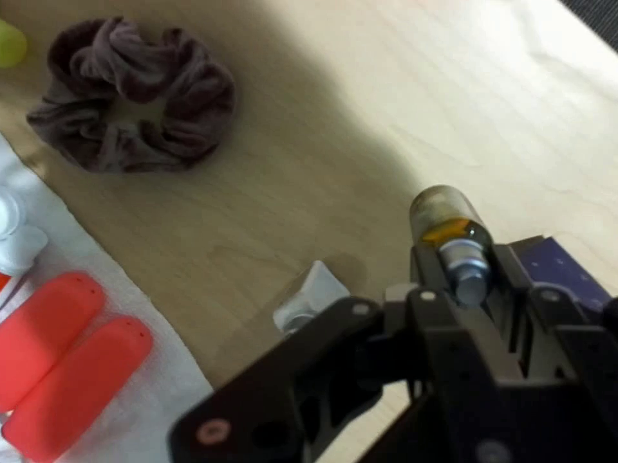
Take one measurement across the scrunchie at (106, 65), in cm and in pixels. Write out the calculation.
True span: about 6.8 cm
Edge pixels: (119, 171), (144, 41)
Span in the image = sqrt((144 - 119)^2 + (171 - 41)^2) = 132 px
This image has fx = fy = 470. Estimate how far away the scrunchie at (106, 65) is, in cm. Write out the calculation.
Depth = focal length * true span / span in the image = 470 * 6.8 / 132 = 24.2 cm
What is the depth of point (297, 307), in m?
0.237
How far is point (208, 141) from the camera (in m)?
0.252
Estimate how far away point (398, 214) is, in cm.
27.8
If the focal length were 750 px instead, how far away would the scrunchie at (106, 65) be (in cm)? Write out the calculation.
Depth = focal length * true span / span in the image = 750 * 6.8 / 132 = 38.6 cm
